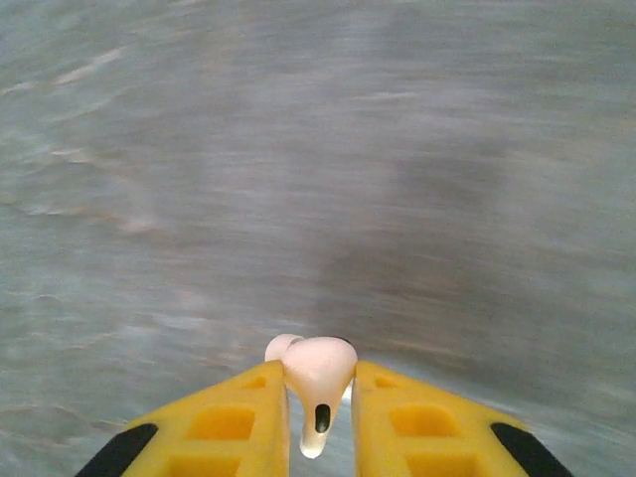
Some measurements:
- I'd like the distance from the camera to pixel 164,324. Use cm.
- The depth is 13.0 cm.
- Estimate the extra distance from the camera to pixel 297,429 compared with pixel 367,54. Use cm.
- Approximately 2.1 cm.
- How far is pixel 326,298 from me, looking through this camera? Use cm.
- The camera is 11.2 cm from pixel 326,298.
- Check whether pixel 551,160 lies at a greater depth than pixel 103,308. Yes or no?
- No
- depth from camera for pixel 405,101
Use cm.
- Estimated at 9.8 cm.
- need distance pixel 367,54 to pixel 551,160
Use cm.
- That's roughly 5.2 cm.
